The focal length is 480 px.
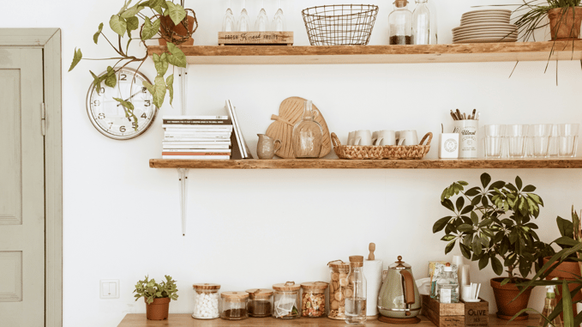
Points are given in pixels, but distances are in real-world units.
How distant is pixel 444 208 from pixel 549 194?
502 mm

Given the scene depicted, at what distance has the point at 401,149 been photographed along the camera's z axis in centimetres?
208

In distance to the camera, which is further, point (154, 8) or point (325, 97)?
point (325, 97)

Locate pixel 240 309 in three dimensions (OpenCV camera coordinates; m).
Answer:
(-0.22, 0.64, 2.12)

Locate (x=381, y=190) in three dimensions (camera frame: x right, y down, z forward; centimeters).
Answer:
(43, 13, 232)

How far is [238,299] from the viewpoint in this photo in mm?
2117

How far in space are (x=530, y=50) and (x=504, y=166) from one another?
0.50m

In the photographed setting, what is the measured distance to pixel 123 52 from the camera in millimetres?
2281

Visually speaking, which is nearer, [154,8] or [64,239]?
[154,8]

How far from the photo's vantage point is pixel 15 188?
225 cm

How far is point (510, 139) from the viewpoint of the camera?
2.15 m

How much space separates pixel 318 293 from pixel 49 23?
1775mm

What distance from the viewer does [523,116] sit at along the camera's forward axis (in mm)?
2305

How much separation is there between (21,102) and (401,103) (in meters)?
1.79

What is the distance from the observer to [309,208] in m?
2.32

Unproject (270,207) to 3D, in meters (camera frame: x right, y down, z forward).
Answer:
(-0.10, 0.21, 2.32)

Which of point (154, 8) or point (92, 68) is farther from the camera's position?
point (92, 68)

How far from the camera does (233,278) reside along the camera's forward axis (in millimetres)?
2314

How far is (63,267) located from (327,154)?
135 cm

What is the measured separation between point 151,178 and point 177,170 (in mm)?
134

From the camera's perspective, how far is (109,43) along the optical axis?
2.29 meters
